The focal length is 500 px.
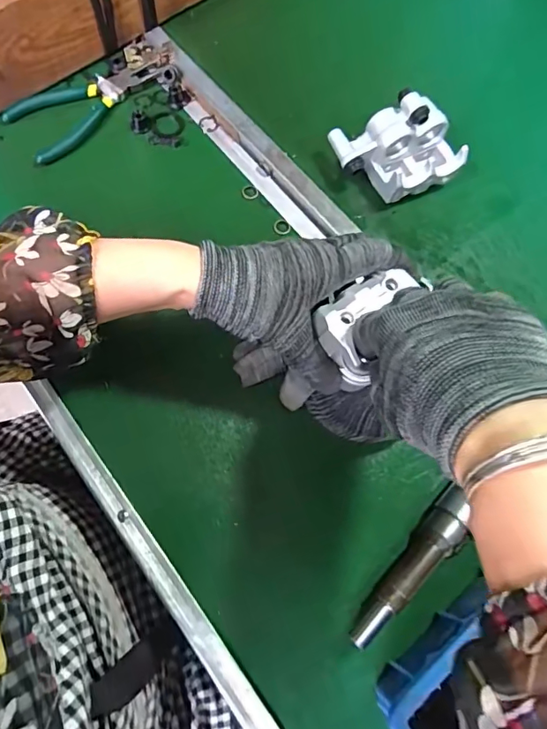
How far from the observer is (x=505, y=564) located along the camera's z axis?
19.0 cm

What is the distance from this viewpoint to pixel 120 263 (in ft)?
0.954

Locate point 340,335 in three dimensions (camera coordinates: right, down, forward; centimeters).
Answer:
(4.0, -2.1, 32.1)

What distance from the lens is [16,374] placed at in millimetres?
336

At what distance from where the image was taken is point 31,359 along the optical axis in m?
0.313

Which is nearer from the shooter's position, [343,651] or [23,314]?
[23,314]

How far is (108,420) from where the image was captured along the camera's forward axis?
0.382m

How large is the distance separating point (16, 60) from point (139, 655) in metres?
0.499

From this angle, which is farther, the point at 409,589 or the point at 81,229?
the point at 409,589

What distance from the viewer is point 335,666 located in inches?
14.25

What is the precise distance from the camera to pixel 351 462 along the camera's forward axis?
0.402m

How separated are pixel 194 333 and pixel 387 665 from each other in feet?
0.953

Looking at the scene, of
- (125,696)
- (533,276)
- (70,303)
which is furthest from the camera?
(533,276)

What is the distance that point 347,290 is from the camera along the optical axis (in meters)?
0.335

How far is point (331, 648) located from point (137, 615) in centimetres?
14.9

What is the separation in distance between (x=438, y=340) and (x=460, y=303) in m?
0.029

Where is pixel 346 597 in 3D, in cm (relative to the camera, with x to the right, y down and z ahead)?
(4.7, 15.8, 37.0)

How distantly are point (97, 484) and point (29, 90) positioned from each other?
373 millimetres

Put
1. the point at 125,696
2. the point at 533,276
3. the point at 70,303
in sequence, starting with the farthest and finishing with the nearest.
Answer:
the point at 533,276 → the point at 125,696 → the point at 70,303

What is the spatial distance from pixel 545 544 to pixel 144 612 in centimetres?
33.6

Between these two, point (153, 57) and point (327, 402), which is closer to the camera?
point (327, 402)

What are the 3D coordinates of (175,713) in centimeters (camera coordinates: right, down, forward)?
(-8.3, 27.6, 42.2)

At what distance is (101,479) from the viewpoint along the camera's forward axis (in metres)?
0.365
